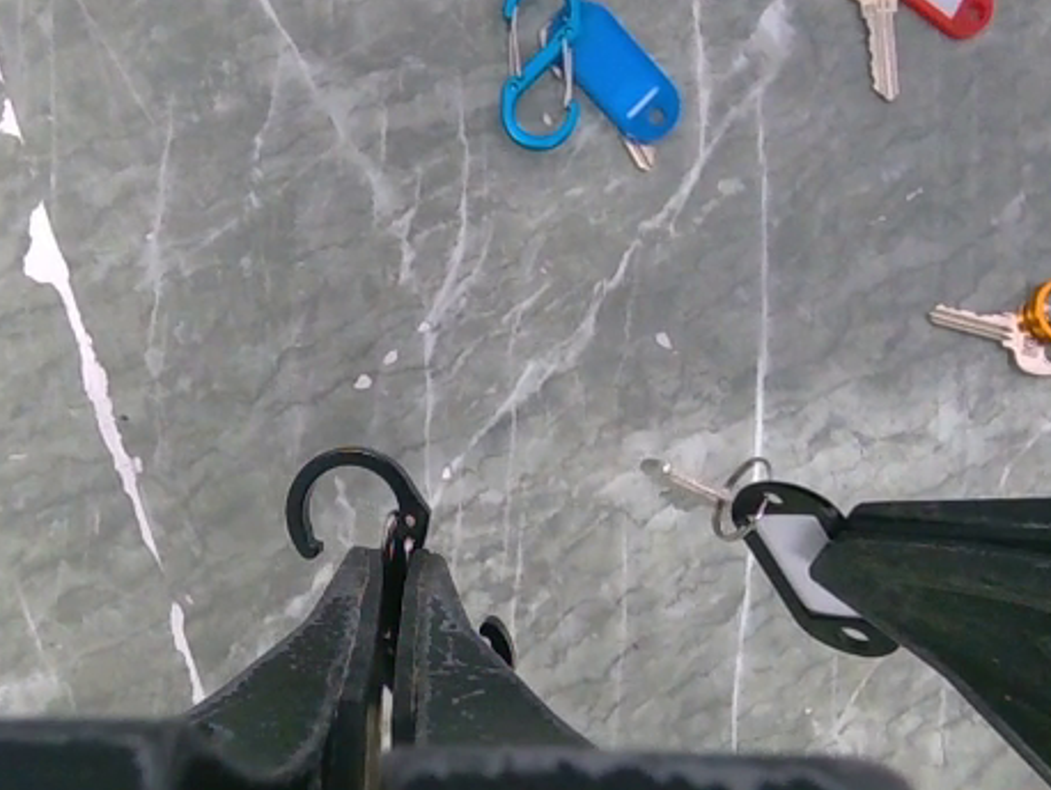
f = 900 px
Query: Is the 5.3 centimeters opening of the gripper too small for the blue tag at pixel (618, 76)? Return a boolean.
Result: False
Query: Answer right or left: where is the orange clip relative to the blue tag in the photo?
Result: right
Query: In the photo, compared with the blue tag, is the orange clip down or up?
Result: down
